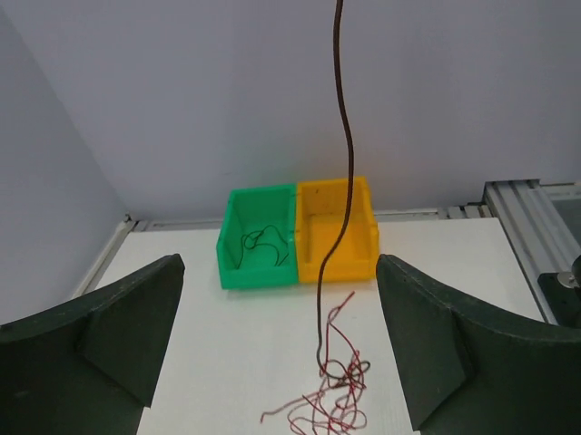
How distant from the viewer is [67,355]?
0.246 ft

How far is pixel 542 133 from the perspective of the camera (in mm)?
572

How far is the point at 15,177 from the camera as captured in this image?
1.750ft

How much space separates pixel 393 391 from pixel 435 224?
0.305 meters

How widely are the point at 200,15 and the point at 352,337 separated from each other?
0.504m

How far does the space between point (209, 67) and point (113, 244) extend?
16.16 inches

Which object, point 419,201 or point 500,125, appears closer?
point 500,125

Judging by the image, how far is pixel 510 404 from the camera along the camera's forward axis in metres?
0.062

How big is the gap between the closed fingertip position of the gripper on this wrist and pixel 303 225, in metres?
0.445

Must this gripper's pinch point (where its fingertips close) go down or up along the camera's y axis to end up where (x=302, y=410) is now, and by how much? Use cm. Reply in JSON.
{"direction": "down", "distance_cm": 21.1}

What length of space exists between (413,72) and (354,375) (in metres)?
0.439

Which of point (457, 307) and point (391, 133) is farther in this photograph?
point (391, 133)

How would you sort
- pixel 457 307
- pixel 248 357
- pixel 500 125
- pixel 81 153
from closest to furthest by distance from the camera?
pixel 457 307
pixel 248 357
pixel 500 125
pixel 81 153

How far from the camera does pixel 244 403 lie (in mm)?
442

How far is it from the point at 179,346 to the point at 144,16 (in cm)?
48.5

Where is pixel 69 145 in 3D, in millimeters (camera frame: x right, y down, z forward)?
(-405, -140, 638)

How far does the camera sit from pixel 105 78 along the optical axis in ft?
1.919

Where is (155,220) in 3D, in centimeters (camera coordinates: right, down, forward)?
(-30.2, -0.4, 77.9)

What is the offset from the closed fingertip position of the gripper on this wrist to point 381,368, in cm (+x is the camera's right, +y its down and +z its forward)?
(11.8, 16.9, 29.8)

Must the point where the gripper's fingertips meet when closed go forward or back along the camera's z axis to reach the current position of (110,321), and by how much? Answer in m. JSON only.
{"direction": "back", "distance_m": 0.057}

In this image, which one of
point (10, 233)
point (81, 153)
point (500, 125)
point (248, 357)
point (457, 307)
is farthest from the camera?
point (81, 153)

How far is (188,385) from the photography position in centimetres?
47.0

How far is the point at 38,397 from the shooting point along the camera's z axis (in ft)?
0.219

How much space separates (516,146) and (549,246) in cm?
17.7

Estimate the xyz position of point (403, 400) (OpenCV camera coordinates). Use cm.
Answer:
(13.0, 21.0, 41.6)

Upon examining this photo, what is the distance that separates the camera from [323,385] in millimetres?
443

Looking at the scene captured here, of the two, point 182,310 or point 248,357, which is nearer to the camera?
point 248,357
